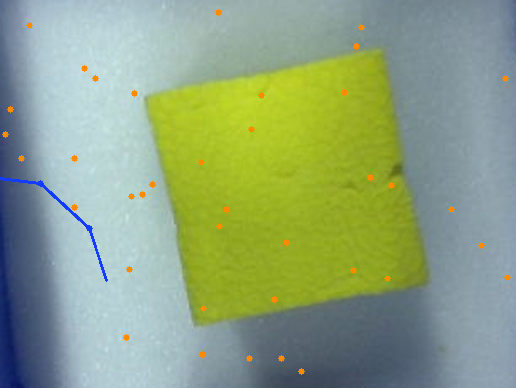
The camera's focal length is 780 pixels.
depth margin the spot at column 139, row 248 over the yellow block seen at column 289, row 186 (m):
0.066
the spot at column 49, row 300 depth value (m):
0.256
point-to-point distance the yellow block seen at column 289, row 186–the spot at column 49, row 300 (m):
0.109
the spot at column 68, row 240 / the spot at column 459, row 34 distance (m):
0.141
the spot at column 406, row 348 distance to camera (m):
0.259
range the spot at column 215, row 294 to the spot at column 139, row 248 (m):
0.069
